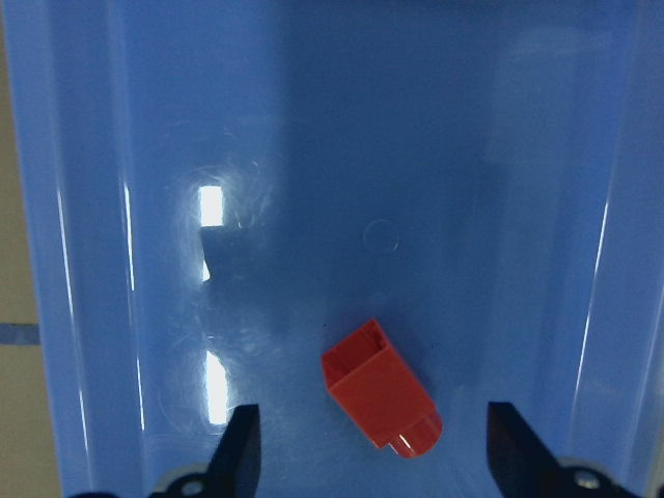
> What is the projected distance from the fingertips to the red block along the approach direction?
Approx. 3.7 centimetres.
> distance left right from fingers to the red block?
Right 0.5 centimetres.
